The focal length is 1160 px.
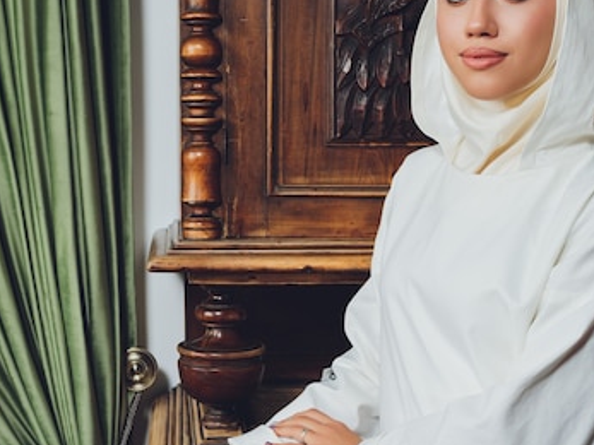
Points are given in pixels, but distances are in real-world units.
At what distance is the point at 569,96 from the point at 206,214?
0.60 meters

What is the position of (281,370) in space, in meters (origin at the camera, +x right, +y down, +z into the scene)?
(-0.03, 0.28, 2.21)

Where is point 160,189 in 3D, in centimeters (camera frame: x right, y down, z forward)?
(-26, -6, 224)

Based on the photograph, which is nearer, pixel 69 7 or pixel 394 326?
pixel 394 326

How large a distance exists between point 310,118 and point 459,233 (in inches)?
16.2

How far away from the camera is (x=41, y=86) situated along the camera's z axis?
2.06 metres

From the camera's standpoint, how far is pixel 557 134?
139cm

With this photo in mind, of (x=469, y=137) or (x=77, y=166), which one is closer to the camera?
(x=469, y=137)

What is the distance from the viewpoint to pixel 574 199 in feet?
4.39

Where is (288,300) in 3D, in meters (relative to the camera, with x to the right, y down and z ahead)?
(-0.02, 0.15, 2.21)

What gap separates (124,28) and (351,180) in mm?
597

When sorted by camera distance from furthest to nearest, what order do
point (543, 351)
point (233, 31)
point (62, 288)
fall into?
point (62, 288) → point (233, 31) → point (543, 351)

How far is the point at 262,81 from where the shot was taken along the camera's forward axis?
1.76 m

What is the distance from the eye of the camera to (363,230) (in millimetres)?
1776

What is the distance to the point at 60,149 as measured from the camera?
2055mm

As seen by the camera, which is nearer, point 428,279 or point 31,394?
point 428,279

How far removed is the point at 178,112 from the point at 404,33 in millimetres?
602

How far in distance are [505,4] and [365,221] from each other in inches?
18.5

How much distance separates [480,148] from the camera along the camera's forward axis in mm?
1469

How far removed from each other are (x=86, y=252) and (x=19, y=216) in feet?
0.44

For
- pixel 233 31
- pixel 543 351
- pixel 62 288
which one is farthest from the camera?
pixel 62 288

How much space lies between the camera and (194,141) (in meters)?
1.74

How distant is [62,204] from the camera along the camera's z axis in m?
2.06
